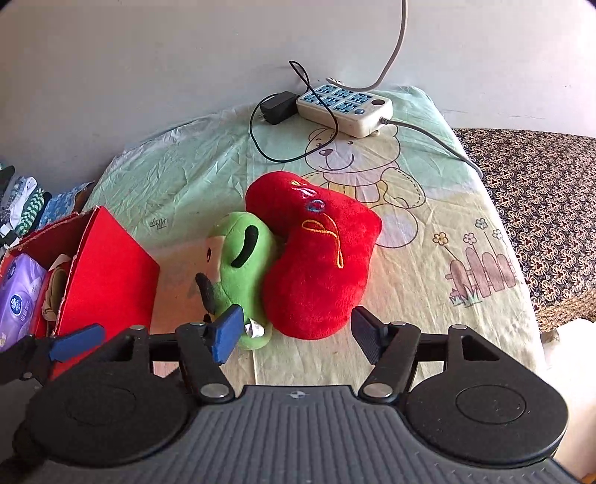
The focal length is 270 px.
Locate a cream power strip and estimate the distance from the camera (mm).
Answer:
[344,108], 399 mm

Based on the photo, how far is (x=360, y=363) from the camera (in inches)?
8.75

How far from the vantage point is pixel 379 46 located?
0.421 meters

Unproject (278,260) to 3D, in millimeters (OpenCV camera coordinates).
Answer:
(-17, 16, 245)

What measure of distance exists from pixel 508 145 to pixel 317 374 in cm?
66.3

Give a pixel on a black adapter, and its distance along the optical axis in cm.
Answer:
[277,108], 45.0 cm

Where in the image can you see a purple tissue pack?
(18, 298)

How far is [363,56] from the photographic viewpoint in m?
0.441

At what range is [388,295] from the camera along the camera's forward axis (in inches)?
9.98

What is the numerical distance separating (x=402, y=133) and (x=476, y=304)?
0.279 meters

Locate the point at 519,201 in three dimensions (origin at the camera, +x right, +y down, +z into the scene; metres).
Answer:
(0.431, -0.077, 0.410)

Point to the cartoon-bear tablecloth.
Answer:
(428, 238)

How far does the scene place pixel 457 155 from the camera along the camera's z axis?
33.2cm

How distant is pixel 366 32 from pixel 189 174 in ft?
1.380

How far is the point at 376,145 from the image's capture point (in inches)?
14.99

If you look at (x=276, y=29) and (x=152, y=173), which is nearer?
(x=276, y=29)

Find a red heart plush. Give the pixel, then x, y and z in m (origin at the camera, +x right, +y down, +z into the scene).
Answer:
(317, 260), at (0.015, 0.015, 0.220)

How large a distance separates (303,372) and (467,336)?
18.1 centimetres

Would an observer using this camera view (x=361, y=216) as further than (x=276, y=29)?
No

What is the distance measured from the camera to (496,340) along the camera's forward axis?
19.7 cm

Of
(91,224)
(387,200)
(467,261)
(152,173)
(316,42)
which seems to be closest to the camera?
(91,224)

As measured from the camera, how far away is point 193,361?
0.222ft
